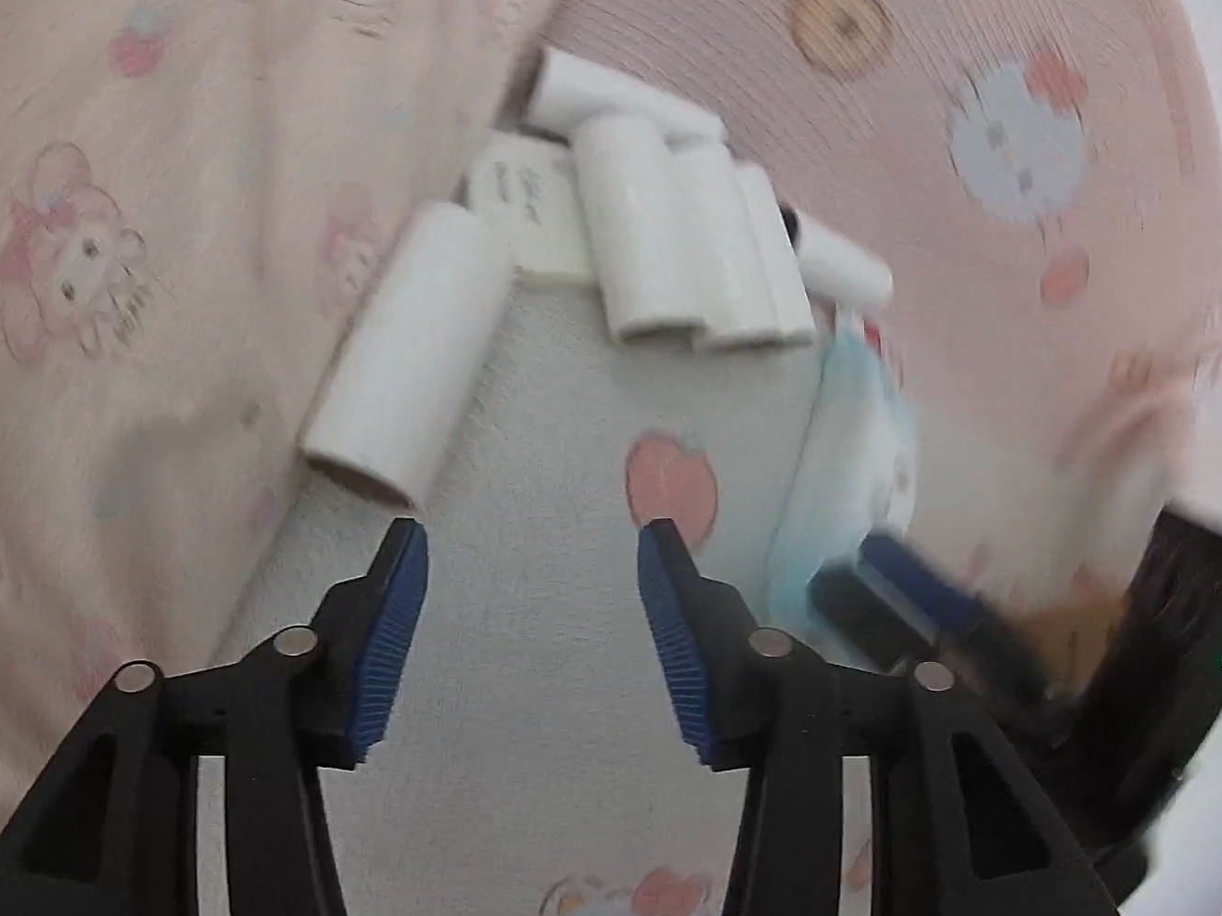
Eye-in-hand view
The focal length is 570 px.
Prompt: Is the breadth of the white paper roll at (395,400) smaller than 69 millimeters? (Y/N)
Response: Y

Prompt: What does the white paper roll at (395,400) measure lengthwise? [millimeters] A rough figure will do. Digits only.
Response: 109

